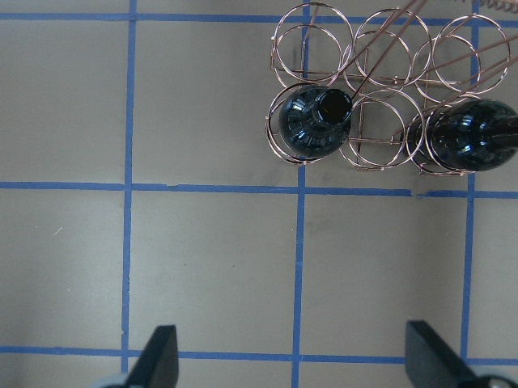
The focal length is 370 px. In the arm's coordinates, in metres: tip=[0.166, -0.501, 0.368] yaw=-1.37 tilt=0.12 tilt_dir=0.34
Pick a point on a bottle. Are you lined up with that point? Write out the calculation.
Bottle: pixel (316, 113)
Spot straight below the gripper: (274, 242)
Error right in the image ≈ 0.028 m
Error up in the image ≈ 0.121 m
Image right, in the arm's axes = (cos(yaw), sin(yaw)) = (cos(-1.37), sin(-1.37)) = (0.199, -0.980)
Image up, in the arm's axes = (-sin(yaw), cos(yaw)) = (0.980, 0.199)
Move = error right * image right + error up * image up = 0.028 * (0.199, -0.980) + 0.121 * (0.980, 0.199) = (0.124, -0.003) m
New position = tip + move = (0.166, -0.501) + (0.124, -0.003) = (0.290, -0.504) m
Distance to move = sqrt(0.124^2 + (-0.003)^2) = 0.124 m
Lined up (within 0.02 m)? 0.124 >= 0.02, so no
